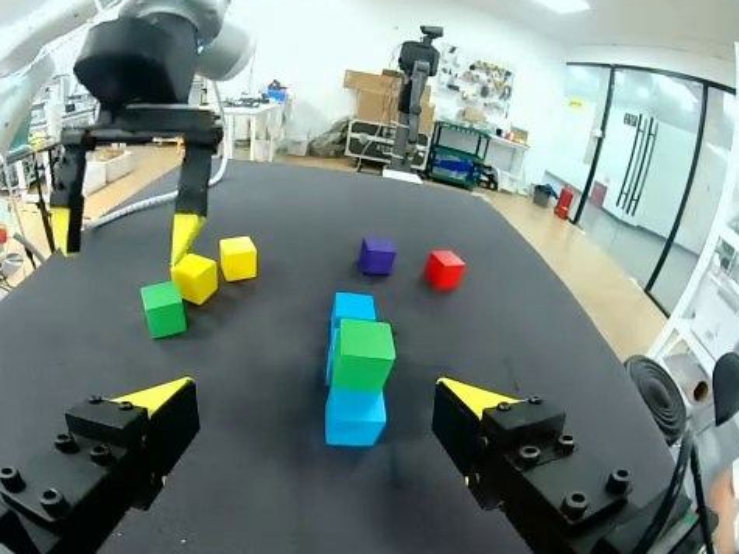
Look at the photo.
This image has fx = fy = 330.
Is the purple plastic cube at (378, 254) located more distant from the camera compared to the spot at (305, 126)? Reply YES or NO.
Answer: NO.
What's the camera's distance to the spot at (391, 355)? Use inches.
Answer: 7
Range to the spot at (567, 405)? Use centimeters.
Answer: 23
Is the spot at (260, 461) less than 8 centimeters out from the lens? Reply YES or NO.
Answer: NO.
